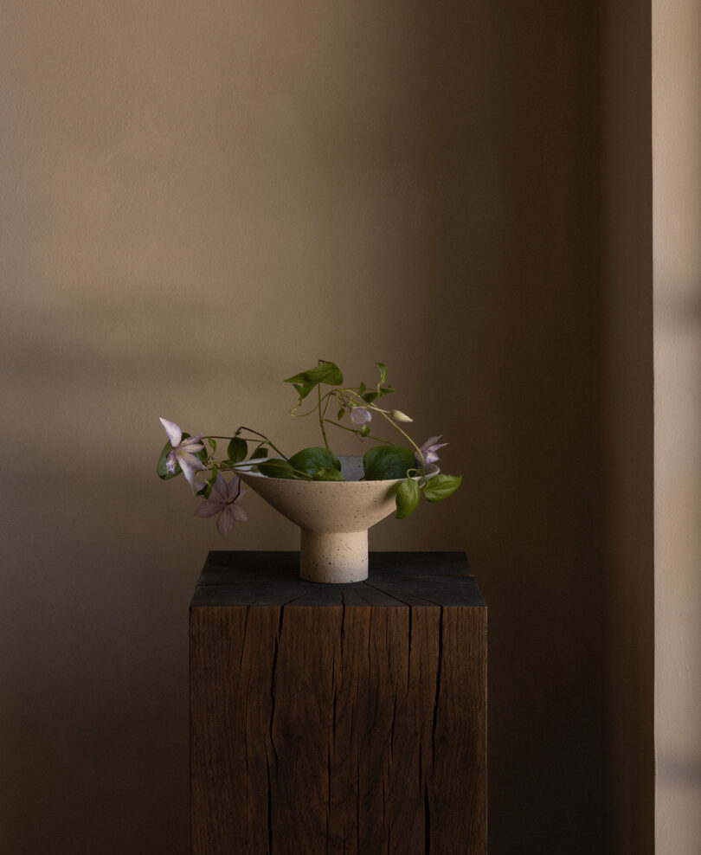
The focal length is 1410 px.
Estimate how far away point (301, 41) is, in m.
1.653
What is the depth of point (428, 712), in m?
1.335
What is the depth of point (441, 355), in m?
1.665
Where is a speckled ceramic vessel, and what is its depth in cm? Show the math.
Location: (331, 517)
Edge pixels: (241, 479), (366, 530)
Size in pixels = sqrt((366 - 241)^2 + (530 - 479)^2) = 135 px
Actual size: about 13.4 cm
Distance = focal length * actual size / size in pixels = 1410 * 13.4 / 135 = 140.0 cm
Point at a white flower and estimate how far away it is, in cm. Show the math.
Location: (183, 453)
Edge pixels: (166, 419), (198, 489)
Size in pixels = sqrt((198 - 166)^2 + (489 - 419)^2) = 77 px
Actual size: about 7.5 cm
Distance = focal length * actual size / size in pixels = 1410 * 7.5 / 77 = 137.3 cm
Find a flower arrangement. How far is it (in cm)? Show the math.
Location: (310, 458)
Edge pixels: (157, 466), (440, 437)
Size in pixels = sqrt((440 - 157)^2 + (466 - 437)^2) = 284 px
Actual size: about 28.6 cm
Distance = focal length * actual size / size in pixels = 1410 * 28.6 / 284 = 142.0 cm
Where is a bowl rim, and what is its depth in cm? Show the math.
Location: (251, 473)
Edge pixels: (234, 470), (436, 473)
Size in pixels = sqrt((436 - 234)^2 + (473 - 470)^2) = 202 px
Actual size: about 20.4 cm
Distance = focal length * actual size / size in pixels = 1410 * 20.4 / 202 = 142.4 cm
